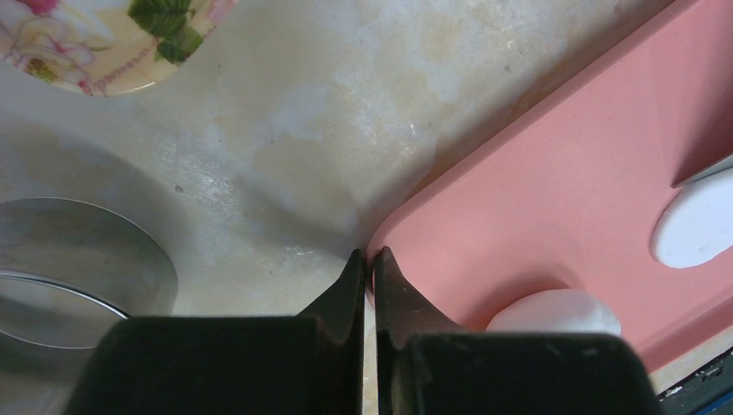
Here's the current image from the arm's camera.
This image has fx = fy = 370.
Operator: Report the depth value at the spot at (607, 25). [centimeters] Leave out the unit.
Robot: 12.7
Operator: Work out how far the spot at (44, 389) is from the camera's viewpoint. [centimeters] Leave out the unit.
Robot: 12.9
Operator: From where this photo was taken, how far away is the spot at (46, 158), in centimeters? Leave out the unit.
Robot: 10.7
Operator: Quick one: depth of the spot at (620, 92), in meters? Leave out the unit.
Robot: 0.138
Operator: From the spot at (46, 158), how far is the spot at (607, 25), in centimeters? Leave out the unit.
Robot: 18.3
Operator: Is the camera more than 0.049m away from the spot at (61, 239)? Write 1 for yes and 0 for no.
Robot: 1
